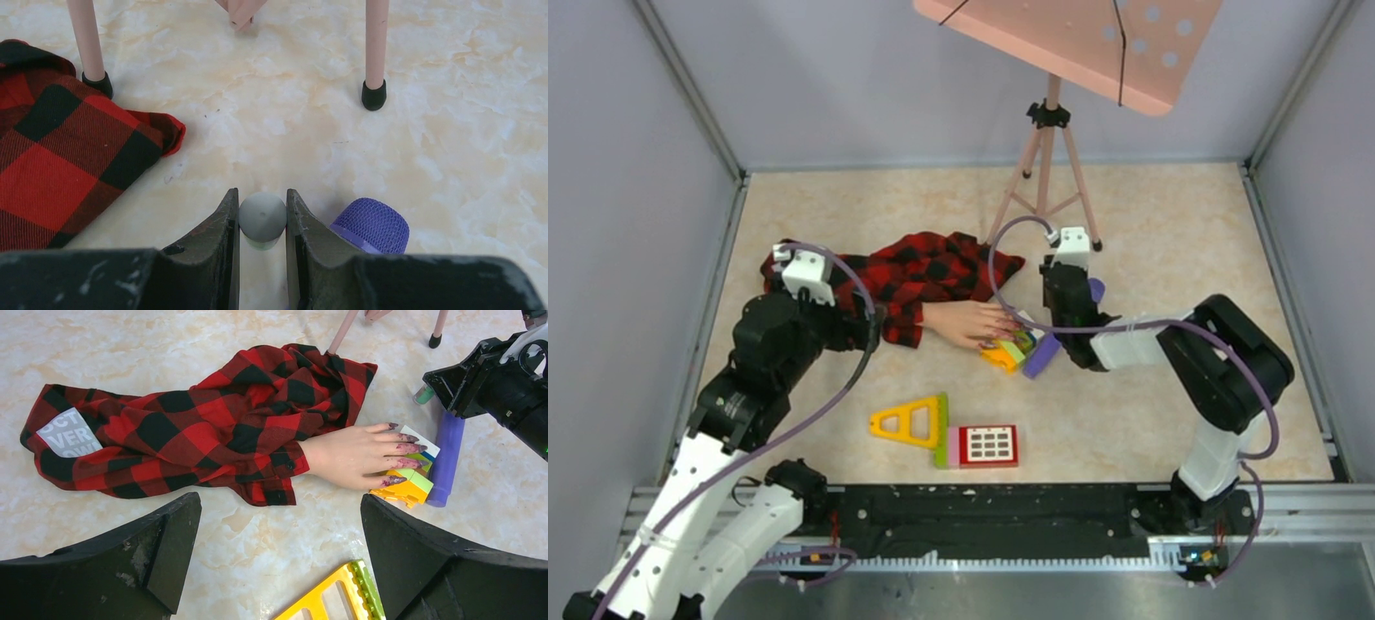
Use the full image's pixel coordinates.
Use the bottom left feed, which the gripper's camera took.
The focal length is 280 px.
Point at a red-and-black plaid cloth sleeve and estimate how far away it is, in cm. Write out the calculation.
Position in the image: (194, 426)
Opposite edges: (25, 424), (352, 424)
Size in the image = 352 − 25 = 327 px
Actual size ≈ 41.7 cm
Distance = focal length × actual size / size in the image = 280 × 41.7 / 327 = 35.7 cm
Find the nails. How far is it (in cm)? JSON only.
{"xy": [410, 448], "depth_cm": 38.4}
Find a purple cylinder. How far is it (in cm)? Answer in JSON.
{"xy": [446, 458], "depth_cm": 41.5}
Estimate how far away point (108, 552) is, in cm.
7.3
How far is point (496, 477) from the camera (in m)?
0.45
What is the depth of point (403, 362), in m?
0.51
